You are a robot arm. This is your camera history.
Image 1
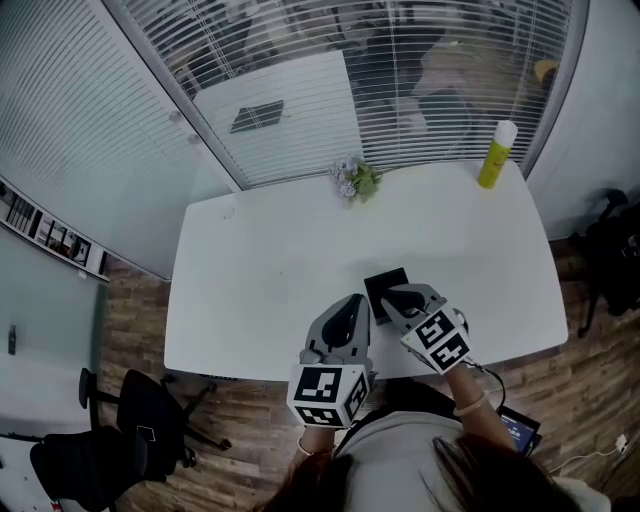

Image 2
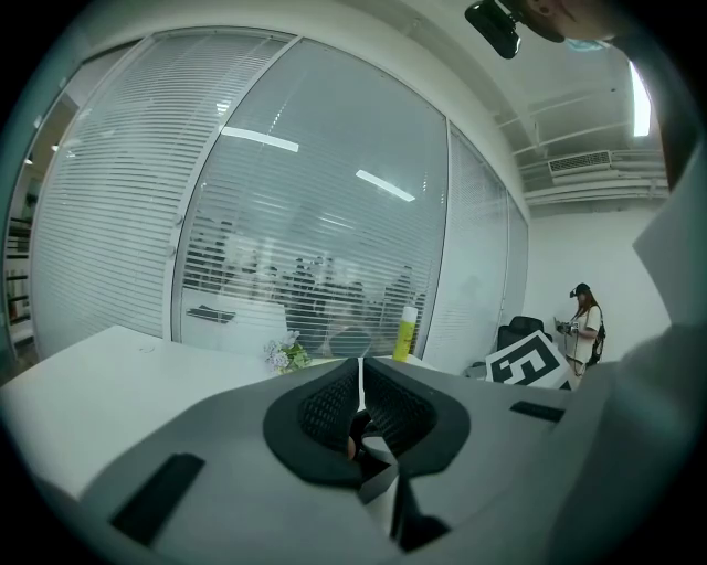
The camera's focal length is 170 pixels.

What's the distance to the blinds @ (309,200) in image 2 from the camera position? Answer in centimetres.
53.1

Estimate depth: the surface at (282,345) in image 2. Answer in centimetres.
43.5

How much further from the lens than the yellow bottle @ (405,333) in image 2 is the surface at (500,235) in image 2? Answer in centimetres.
62.5

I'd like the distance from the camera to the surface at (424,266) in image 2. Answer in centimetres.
77.8

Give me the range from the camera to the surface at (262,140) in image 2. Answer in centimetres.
43.4

